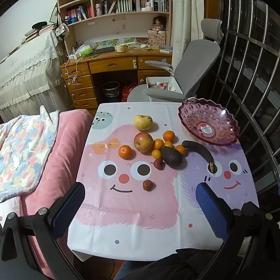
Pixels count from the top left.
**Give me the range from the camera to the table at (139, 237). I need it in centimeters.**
Approx. 29.8 cm

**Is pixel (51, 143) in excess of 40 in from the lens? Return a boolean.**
False

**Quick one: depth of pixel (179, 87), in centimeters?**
Approx. 93.6 cm

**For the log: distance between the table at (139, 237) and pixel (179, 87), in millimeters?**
Approx. 978 mm

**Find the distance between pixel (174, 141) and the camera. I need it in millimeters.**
Approx. 502 mm

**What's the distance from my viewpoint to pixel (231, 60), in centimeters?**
Approx. 58.4 cm

